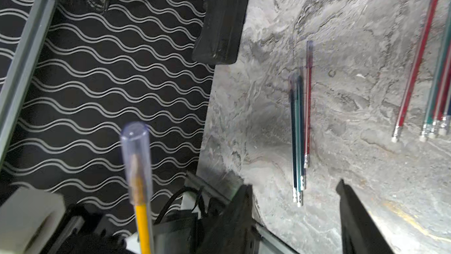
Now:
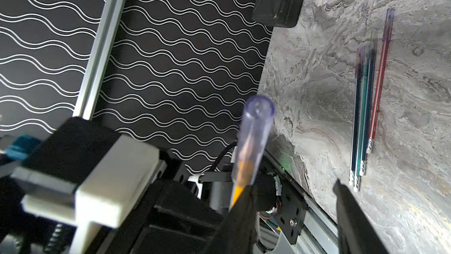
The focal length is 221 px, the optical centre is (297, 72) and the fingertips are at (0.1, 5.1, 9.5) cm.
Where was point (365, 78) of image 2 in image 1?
[297, 101]
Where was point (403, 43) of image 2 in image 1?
[321, 67]
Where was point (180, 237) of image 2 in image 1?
out of view
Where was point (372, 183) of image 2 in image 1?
[312, 195]
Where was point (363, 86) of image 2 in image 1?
[296, 109]
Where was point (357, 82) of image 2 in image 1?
[291, 106]
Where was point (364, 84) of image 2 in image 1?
[296, 106]
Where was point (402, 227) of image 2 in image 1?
[338, 227]
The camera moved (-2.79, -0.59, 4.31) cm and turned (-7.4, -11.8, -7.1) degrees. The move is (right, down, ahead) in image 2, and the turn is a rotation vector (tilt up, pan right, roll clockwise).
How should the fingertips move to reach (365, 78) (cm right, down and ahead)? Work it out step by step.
Match in image 1: (297, 101)
Lens distortion: small
With the camera's turn undone = (297, 101) rotated by (7.4, 11.8, 7.1) degrees = (341, 75)
Parallax in x = 341 - 365 = -24 px
Pixels from centre = 341 - 297 = 44 px
Depth = (focal length * move right - pixels from centre * move ahead) / parallax = (221 * (-2.79) - 44 * 4.31) / (-24) = (-616.59 - 189.64) / (-24) = -806.23 / (-24) = 33.6 cm
Right of the camera = (x - centre x) * depth / focal length = (365 - 297) * 33.6 / 221 = 10.3 cm
Down from the camera = (y - centre y) * depth / focal length = (78 - 72) * 33.6 / 221 = 0.9 cm
Offset = (right, down, depth) - fingertips = (10.3, 0.9, 33.6) - (0.1, 5.1, 9.5) = (10.2, -4.2, 24.1) cm
Between the fingers? no
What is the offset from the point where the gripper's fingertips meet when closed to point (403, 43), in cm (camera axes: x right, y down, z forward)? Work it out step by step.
Match in image 1: (321, 67)
Lens distortion: small
With the camera's turn undone = (321, 67) rotated by (7.4, 11.8, 7.1) degrees = (372, 43)
Parallax in x = 372 - 403 = -31 px
Pixels from centre = 372 - 297 = 75 px
Depth = (focal length * move right - pixels from centre * move ahead) / parallax = (221 * (-2.79) - 75 * 4.31) / (-31) = (-616.59 - 323.25) / (-31) = -939.84 / (-31) = 30.3 cm
Right of the camera ~ 14.6 cm
Down from the camera ~ -3.7 cm
Offset = (right, down, depth) - fingertips = (14.6, -3.7, 30.3) - (0.1, 5.1, 9.5) = (14.5, -8.8, 20.8) cm
Between the fingers? no
